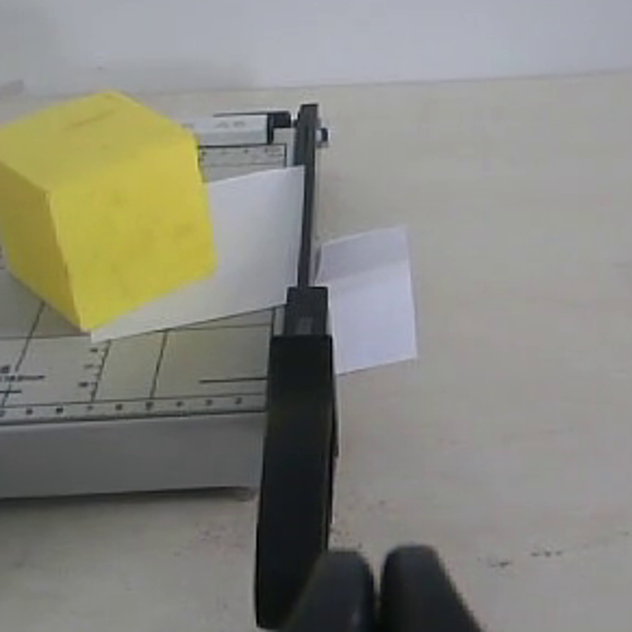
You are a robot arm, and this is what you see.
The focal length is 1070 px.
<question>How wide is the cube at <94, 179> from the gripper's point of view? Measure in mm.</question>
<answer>81 mm</answer>
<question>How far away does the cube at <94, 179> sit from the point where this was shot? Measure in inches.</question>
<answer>14.7 in</answer>
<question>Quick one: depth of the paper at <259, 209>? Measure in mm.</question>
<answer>470 mm</answer>
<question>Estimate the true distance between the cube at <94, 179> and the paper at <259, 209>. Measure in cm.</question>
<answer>10.6 cm</answer>
